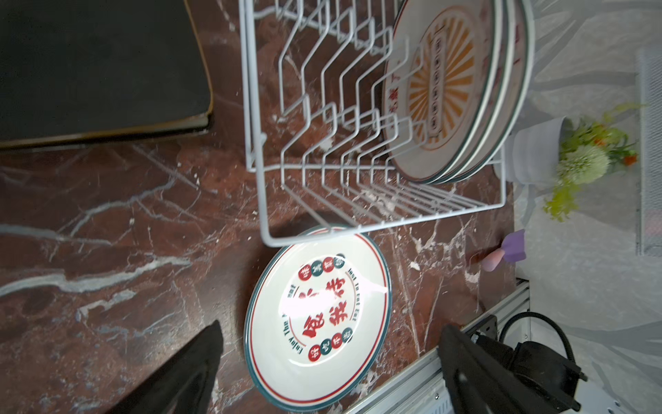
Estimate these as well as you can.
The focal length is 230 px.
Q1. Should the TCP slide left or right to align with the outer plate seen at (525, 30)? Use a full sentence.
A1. To reach the outer plate seen at (525, 30), the hand has to go right.

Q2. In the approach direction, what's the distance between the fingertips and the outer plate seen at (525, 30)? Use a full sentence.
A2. The remaining forward travel before the fingers are even with the outer plate seen at (525, 30) is 15.7 centimeters.

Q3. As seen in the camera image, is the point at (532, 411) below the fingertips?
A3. Yes.

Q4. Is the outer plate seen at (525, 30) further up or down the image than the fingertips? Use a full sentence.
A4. The outer plate seen at (525, 30) is further up in the image.

